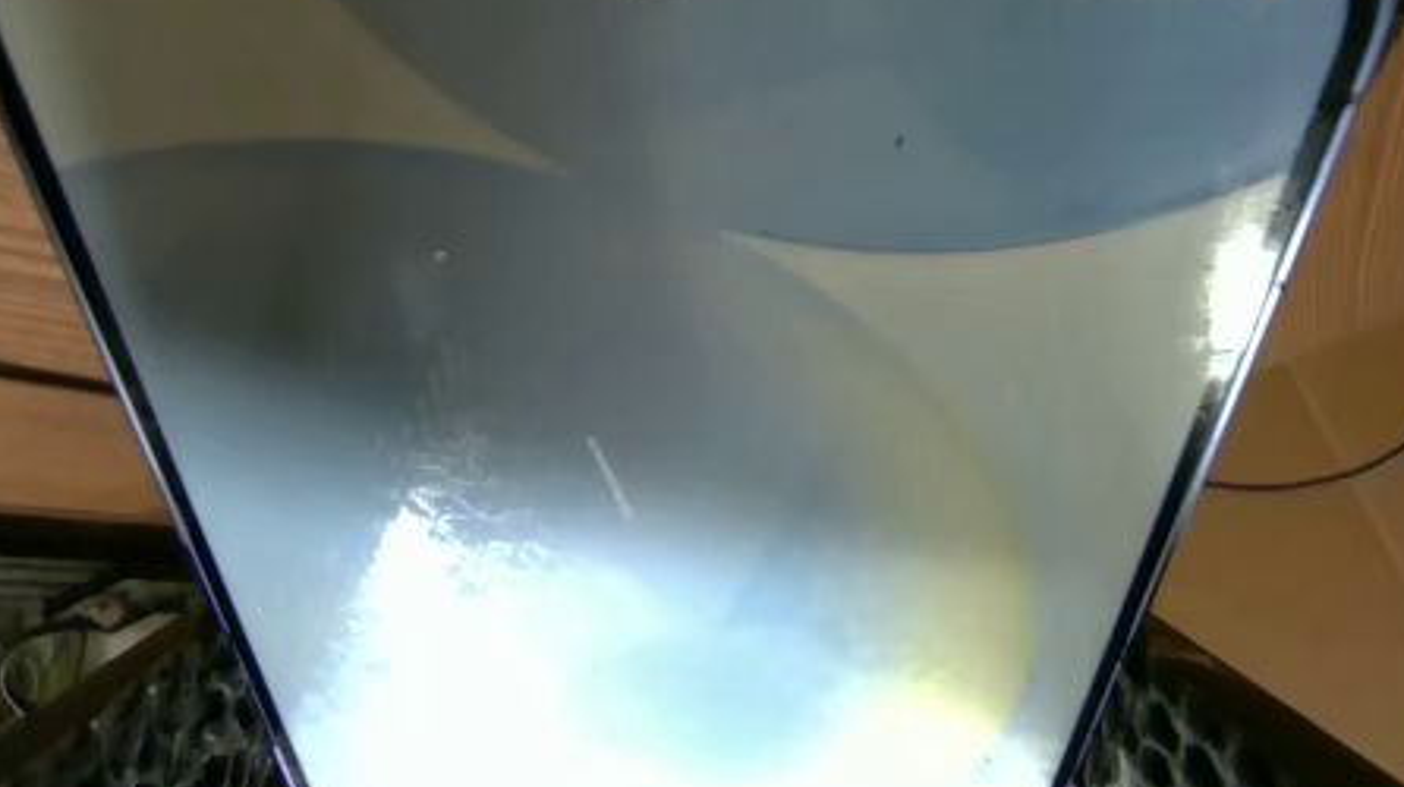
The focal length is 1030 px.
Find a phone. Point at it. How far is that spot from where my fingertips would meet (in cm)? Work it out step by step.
Where the fingertips would meet: pixel (684, 656), depth ≈ 9.5 cm
Phone: pixel (675, 181), depth ≈ 6.1 cm
Ahead = object depth - fingertip depth = 6.1 - 9.5 = -3.4 cm
Right of the fingertips ≈ 0.0 cm
Down from the fingertips ≈ -4.1 cm
Distance = √(ahead² + right² + down²) = √((-3.4)² + 0.0² + (-4.1)²) = 5.3 cm
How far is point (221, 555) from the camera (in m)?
0.079
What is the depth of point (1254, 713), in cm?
7.2
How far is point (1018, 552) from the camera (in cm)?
7.7
